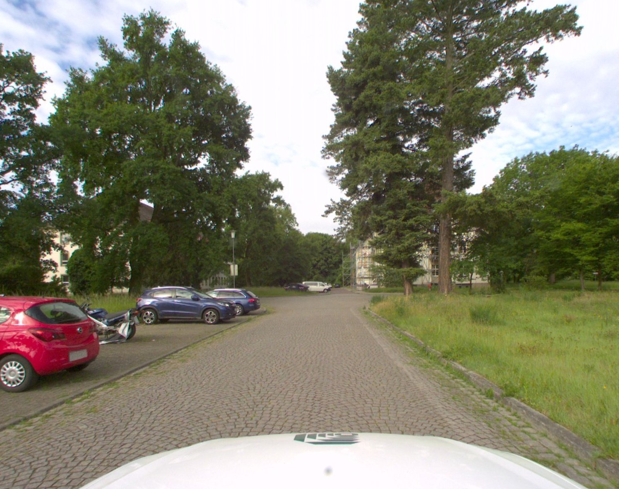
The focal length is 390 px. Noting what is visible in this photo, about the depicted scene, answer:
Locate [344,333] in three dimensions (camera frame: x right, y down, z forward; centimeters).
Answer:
(112, 276, 1203)

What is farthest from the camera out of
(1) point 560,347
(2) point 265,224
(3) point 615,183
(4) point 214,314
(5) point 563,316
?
(2) point 265,224

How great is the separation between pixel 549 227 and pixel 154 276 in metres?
47.6

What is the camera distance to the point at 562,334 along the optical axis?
920 cm

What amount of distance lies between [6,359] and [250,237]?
207 ft

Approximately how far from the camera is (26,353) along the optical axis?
615cm

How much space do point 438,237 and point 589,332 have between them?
23226 mm

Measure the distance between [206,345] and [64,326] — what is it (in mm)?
4227

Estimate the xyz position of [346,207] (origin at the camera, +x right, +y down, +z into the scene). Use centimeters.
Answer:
(310, -296, 3268)

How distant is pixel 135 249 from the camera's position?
110 ft

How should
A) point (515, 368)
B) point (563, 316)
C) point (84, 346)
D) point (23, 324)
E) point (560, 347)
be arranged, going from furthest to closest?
point (563, 316) → point (560, 347) → point (84, 346) → point (23, 324) → point (515, 368)

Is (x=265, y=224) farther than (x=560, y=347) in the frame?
Yes

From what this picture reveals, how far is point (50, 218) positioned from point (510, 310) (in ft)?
89.0

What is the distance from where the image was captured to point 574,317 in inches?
456

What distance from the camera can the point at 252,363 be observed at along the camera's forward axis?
7479mm

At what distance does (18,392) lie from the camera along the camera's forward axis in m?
6.07

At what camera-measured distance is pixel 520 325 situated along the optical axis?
11.0 m

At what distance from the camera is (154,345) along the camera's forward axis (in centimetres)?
1093

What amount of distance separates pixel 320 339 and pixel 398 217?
19097 millimetres

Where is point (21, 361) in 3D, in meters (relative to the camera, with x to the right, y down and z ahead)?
(-4.49, 1.82, 6.12)

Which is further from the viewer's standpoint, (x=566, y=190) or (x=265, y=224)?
(x=265, y=224)

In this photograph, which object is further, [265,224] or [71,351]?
[265,224]

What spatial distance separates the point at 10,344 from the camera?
621 centimetres
